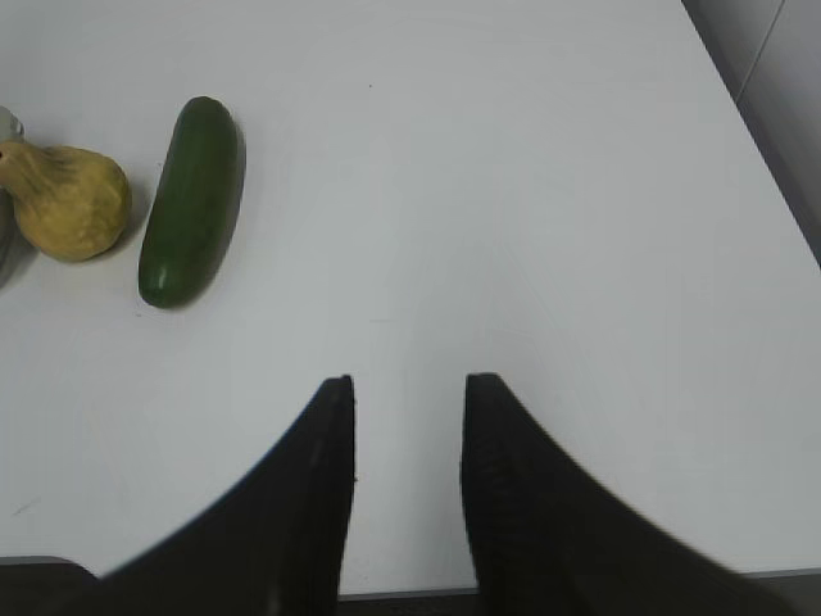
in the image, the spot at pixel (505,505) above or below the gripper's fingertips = below
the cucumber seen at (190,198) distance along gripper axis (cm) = 29.8
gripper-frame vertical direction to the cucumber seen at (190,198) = down
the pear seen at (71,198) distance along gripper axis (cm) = 28.0
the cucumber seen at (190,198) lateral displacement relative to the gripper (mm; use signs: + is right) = -134
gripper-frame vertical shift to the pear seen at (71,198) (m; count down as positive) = 0.039
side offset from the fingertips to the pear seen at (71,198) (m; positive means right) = -0.200
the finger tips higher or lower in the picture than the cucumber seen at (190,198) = lower
